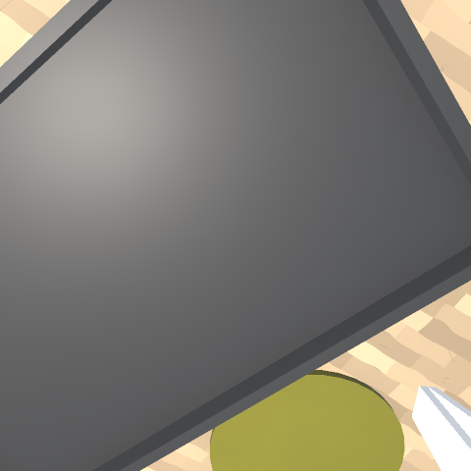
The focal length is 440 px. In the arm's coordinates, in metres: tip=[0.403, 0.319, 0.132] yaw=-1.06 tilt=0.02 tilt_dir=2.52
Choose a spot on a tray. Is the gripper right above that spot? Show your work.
Tray: at (175, 222)
Where the gripper would land: (204, 212)
Offset right in the image ~ -0.013 m
Offset up in the image ~ -0.005 m
Image right, in the arm's axes = (cos(yaw), sin(yaw)) = (cos(-1.06), sin(-1.06)) = (0.489, -0.872)
Image up, in the arm's axes = (-sin(yaw), cos(yaw)) = (0.872, 0.489)
Move = offset right * image right + offset up * image up = -0.013 * (0.489, -0.872) + (-0.005) * (0.872, 0.489) = (-0.011, 0.009) m
New position = tip + move = (0.403, 0.319) + (-0.011, 0.009) = (0.392, 0.328) m
Distance to move = sqrt((-0.011)**2 + 0.009**2) = 0.014 m
Lined up (within 0.02 m)? 0.014 < 0.02, so yes
